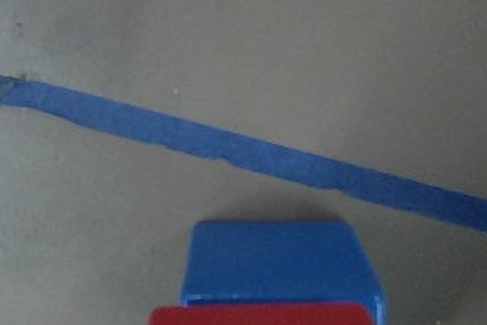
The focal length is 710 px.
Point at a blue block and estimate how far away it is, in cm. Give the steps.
Position in the image: (307, 259)
Endpoints: (191, 251), (377, 281)
Span in the image = √((377 - 191)² + (281 - 251)²) = 188 px
True span ≈ 5.1 cm
Depth = focal length · true span / span in the image = 710 · 5.1 / 188 = 19.3 cm
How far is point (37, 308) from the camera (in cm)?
22.8
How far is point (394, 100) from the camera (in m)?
0.204
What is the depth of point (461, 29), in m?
0.198
